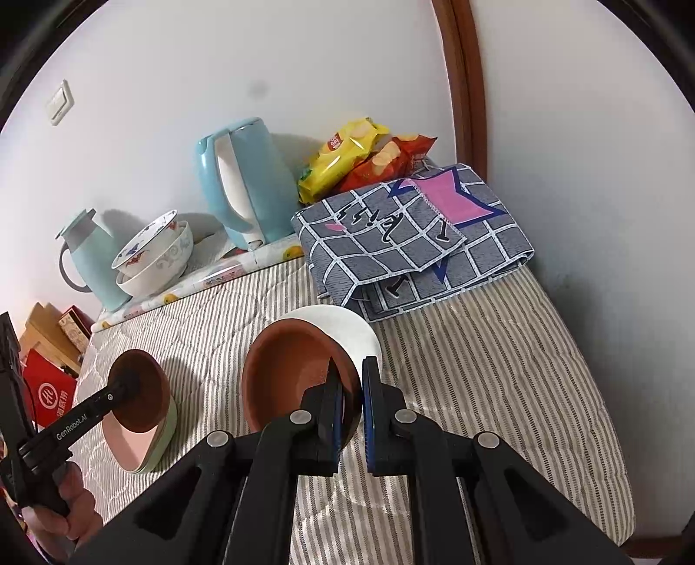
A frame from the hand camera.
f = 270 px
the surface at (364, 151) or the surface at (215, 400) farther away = surface at (364, 151)
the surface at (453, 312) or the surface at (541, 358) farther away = surface at (453, 312)
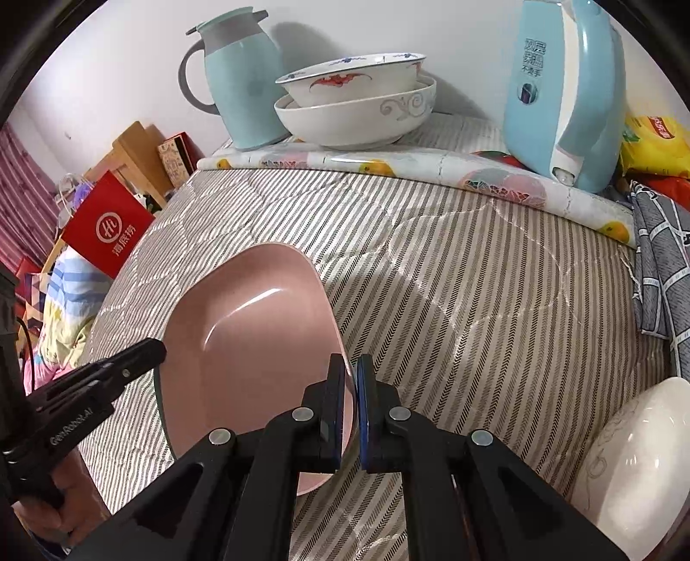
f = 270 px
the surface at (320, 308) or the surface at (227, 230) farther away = surface at (227, 230)
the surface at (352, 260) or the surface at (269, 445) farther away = surface at (352, 260)
